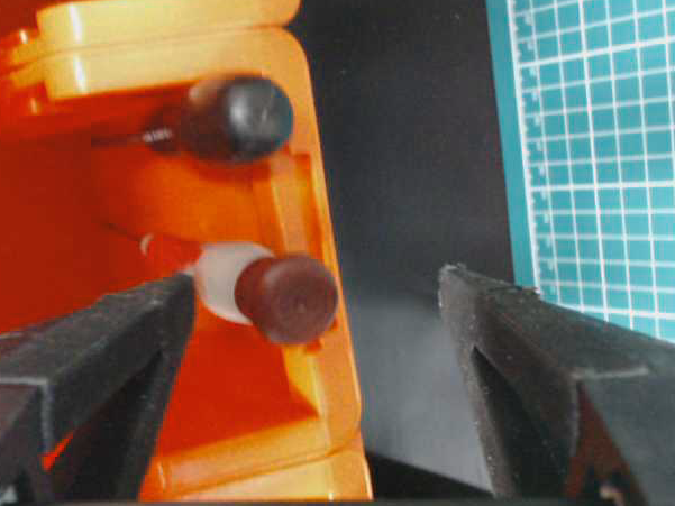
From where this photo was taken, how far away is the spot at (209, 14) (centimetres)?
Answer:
About 16.1 cm from the camera.
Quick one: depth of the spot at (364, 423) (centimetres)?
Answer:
The camera is 39.8 cm from the spot at (364, 423).
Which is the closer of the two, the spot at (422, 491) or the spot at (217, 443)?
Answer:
The spot at (217, 443), I think.
